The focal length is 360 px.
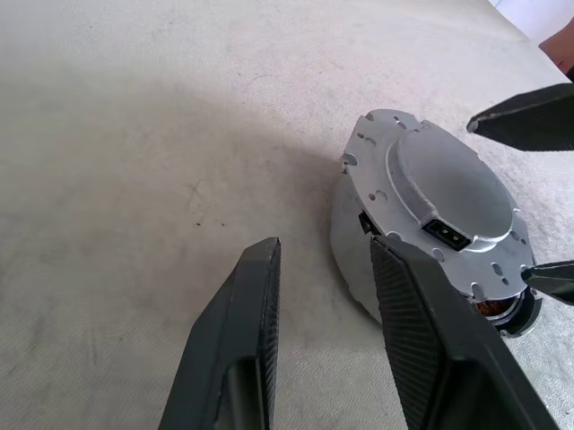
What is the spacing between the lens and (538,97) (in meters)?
0.126

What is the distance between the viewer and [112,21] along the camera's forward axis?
6.62 inches

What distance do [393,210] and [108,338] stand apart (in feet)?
0.327

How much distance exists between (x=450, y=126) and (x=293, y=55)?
0.400 ft

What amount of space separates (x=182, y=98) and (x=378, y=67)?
160mm

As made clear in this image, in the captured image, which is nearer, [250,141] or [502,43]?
[250,141]

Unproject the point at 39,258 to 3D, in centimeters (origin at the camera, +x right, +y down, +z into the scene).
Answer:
(-7.2, 1.2, 10.3)

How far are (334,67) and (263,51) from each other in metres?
0.052

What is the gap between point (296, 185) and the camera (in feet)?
0.523

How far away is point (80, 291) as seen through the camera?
0.103m

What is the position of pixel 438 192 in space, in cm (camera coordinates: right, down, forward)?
(5.3, -0.9, 12.4)

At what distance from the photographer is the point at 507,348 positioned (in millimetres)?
63

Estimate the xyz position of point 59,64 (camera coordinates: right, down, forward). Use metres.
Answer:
(-0.092, -0.063, 0.143)

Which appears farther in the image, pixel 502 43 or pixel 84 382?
pixel 502 43

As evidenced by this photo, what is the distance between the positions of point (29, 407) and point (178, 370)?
5.1 cm

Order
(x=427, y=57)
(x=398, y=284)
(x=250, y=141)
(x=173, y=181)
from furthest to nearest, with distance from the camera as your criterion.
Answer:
(x=427, y=57) → (x=250, y=141) → (x=173, y=181) → (x=398, y=284)

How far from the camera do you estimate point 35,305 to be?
0.097m

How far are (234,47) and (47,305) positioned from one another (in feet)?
0.525

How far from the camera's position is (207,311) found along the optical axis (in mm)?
78

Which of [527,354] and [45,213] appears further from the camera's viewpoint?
[527,354]

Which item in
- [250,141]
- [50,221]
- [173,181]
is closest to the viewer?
[50,221]

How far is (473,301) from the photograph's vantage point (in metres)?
0.119

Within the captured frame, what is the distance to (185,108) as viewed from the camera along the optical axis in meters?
0.158
